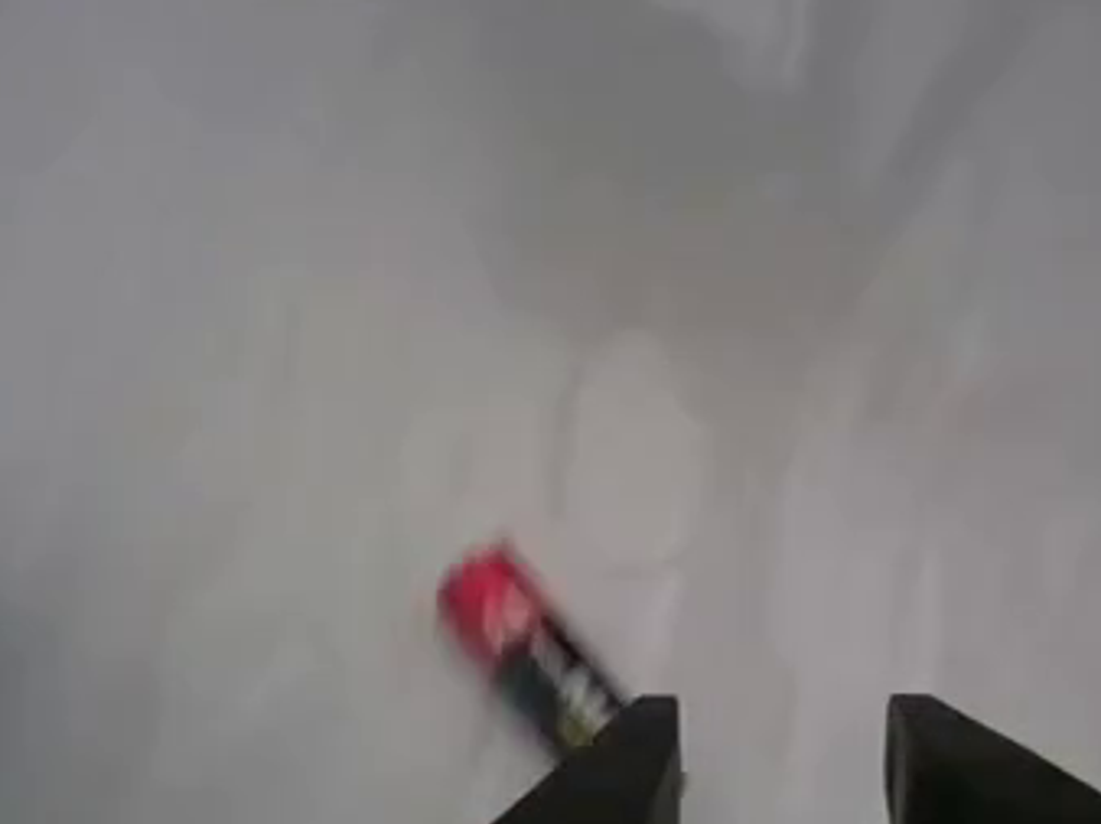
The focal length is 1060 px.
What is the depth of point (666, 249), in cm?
21.6
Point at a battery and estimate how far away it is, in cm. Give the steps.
Position in the image: (526, 653)
Edges: (485, 679), (564, 621)
Size in the image = sqrt((564 - 485)^2 + (679 - 621)^2) = 98 px
True size: about 1.6 cm
Distance = focal length * true size / size in the image = 1060 * 1.6 / 98 = 17.3 cm
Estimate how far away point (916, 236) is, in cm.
23.3
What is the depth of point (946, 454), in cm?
21.7
